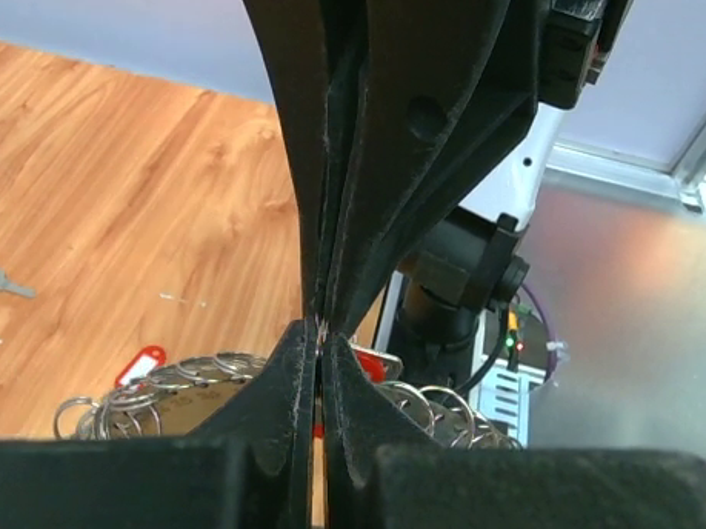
**Question:** please estimate depth for the surface at 194,88
**Answer:** About 69.5 cm from the camera.

**Question:** Find the depth of the surface at 225,114.
**Answer:** Looks like 67.2 cm.

**Question:** Looking at this photo, what's the depth of the surface at 122,100?
**Answer:** Approximately 66.4 cm.

**Question:** What's the distance from my viewpoint to the surface at 671,483?
**Answer:** 3.4 cm or so.

**Question:** Which of the surface at 356,217 and the surface at 605,265 is the camera farther from?
**Answer:** The surface at 605,265 is farther.

**Question:** Distance of the surface at 605,265 relative to the surface at 225,114?
**Answer:** approx 43.3 cm

